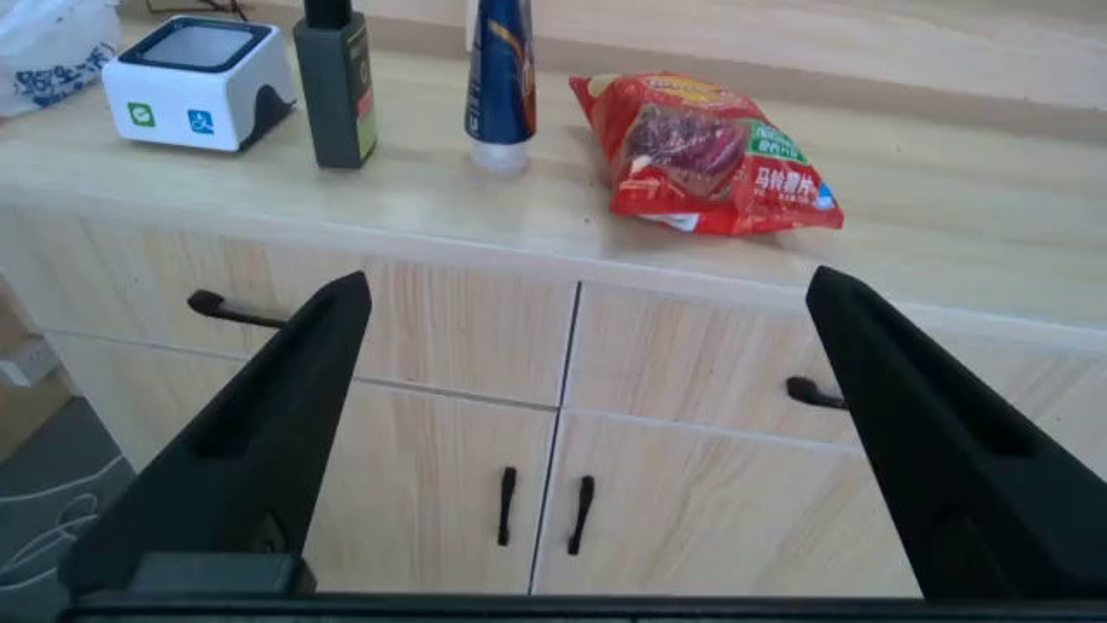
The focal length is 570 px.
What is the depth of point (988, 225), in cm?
47.4
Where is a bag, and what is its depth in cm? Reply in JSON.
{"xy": [59, 33], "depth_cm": 47.8}
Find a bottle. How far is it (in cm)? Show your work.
Location: (332, 37)
Edge pixels: (302, 86), (371, 80)
Apparent size = √((371 - 302)² + (86 - 80)²) = 69 px
Real size ≈ 4.8 cm
Depth = focal length · real size / apparent size = 570 · 4.8 / 69 = 39.7 cm
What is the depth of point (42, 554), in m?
1.091
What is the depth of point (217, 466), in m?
0.072
